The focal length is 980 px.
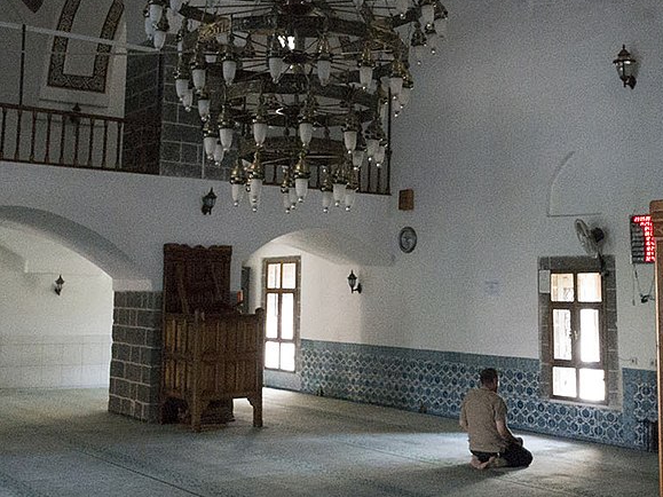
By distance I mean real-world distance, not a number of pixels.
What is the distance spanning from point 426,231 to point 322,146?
3.81 m

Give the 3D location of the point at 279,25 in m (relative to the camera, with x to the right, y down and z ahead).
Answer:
(-0.28, -1.19, 5.15)

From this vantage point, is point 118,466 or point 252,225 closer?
point 118,466

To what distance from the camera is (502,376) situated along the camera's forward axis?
28.9 feet

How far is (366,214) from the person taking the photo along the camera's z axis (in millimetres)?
9909

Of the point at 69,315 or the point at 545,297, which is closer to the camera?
the point at 545,297

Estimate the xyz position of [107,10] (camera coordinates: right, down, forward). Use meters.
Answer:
(-2.55, -2.69, 10.90)

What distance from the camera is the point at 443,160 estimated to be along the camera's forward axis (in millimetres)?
9509

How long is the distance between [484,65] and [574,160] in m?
1.48

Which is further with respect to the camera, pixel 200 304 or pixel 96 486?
pixel 200 304

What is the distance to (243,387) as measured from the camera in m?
8.28

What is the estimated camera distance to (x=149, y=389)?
28.2ft

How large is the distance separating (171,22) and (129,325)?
160 inches

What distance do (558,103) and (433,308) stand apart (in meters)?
2.40

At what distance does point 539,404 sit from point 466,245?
1656 mm

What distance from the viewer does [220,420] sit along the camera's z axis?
27.8ft

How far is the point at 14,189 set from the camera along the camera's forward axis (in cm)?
777

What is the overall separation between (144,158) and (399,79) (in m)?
3.88

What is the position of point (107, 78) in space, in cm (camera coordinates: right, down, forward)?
(-270, -205, 1162)

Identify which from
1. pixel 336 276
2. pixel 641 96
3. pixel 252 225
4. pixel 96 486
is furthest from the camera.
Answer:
pixel 336 276

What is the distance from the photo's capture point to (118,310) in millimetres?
9162

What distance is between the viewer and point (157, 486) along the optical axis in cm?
596

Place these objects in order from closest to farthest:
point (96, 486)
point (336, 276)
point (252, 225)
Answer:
1. point (96, 486)
2. point (252, 225)
3. point (336, 276)
